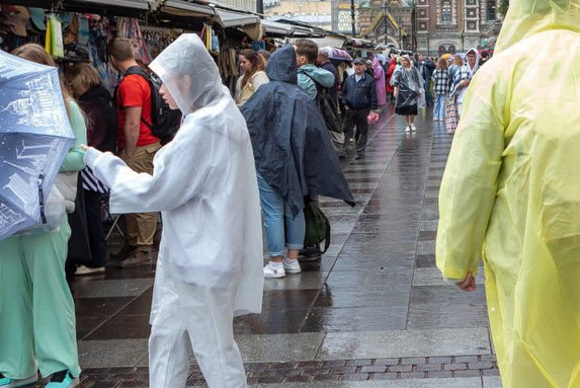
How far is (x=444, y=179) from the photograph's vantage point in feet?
12.3

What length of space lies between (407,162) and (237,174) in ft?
41.1

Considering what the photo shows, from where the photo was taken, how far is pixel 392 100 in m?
40.7

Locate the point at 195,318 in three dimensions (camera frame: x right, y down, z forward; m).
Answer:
(-0.37, 0.50, 4.57)

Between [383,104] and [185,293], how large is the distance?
32205mm

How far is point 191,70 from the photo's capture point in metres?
4.49

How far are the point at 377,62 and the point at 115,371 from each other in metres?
30.2

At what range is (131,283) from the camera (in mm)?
8347

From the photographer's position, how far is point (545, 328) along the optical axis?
11.1ft

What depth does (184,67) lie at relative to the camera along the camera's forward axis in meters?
4.48

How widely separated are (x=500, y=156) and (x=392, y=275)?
4.75m

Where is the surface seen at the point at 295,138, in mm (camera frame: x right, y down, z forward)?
(39, -411, 8187)

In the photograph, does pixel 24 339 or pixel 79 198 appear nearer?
pixel 24 339

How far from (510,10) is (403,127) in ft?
74.2

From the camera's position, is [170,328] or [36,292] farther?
[36,292]

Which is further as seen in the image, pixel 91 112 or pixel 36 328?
pixel 91 112

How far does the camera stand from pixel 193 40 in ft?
15.0

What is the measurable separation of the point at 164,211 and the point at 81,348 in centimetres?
224

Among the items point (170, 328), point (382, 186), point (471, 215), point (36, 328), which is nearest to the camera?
point (471, 215)

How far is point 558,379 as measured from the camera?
3396 millimetres

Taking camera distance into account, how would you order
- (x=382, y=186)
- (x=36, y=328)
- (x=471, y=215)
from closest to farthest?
(x=471, y=215)
(x=36, y=328)
(x=382, y=186)

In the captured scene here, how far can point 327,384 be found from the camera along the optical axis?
18.2 feet

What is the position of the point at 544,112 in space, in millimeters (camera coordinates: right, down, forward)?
(789, -250, 3372)
